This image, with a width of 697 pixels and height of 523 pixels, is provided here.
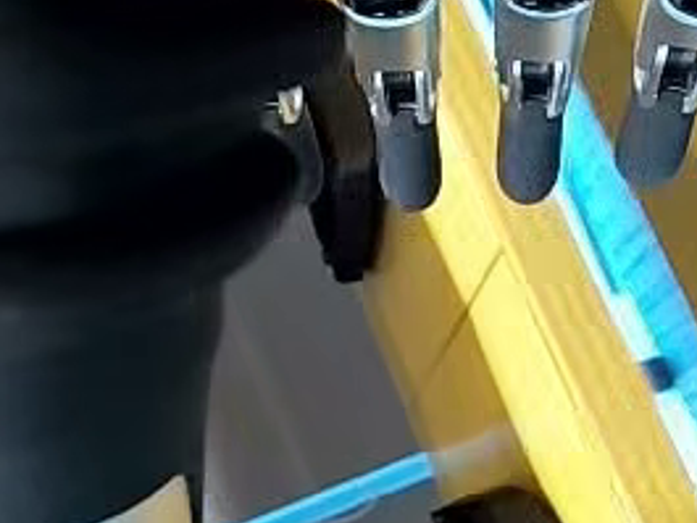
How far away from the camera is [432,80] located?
17.1 centimetres

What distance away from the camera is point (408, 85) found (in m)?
0.167

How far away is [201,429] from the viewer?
0.083 m

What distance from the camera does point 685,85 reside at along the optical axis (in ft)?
0.492

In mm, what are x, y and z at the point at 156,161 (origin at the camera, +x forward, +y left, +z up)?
(61, 13, 7)

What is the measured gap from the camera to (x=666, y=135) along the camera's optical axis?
6.38 inches

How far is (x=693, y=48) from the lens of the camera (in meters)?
0.140

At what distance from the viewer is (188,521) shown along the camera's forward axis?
86 millimetres

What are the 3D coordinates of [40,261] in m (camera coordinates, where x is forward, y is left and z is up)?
(0.058, 0.020, 0.000)

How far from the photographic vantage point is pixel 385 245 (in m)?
0.663

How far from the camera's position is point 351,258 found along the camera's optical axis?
2.310ft

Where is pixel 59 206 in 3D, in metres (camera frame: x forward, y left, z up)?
(0.058, 0.018, 0.003)
